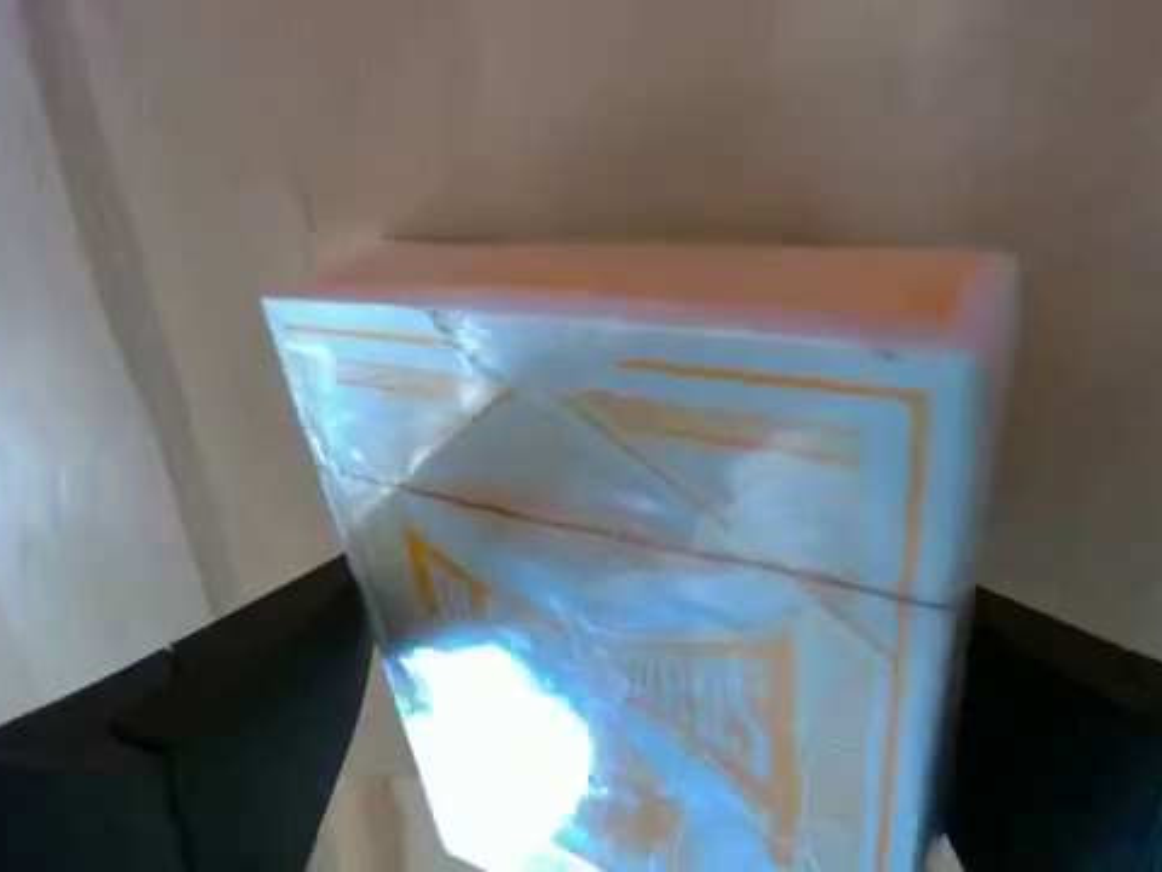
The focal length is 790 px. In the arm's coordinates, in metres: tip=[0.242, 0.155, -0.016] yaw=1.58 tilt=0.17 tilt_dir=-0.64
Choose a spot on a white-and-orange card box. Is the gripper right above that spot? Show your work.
White-and-orange card box: pixel (649, 437)
Going straight down, the gripper lands at: (628, 579)
Offset right in the picture ≈ 0.001 m
Offset up in the picture ≈ 0.036 m
Picture right, in the arm's axes = (cos(yaw), sin(yaw)) = (cos(1.58), sin(1.58)) = (-0.009, 1.000)
Picture up, in the arm's axes = (-sin(yaw), cos(yaw)) = (-1.000, -0.009)
Move = offset right · picture right + offset up · picture up = 0.001 · (-0.009, 1.000) + 0.036 · (-1.000, -0.009) = (-0.036, 0.001) m
Target = tip + move = (0.242, 0.155) + (-0.036, 0.001) = (0.206, 0.156) m
Length of the move = √((-0.036)² + 0.001²) = 0.036 m
Lined up (within 0.02 m)? 0.036 ≥ 0.02, so no
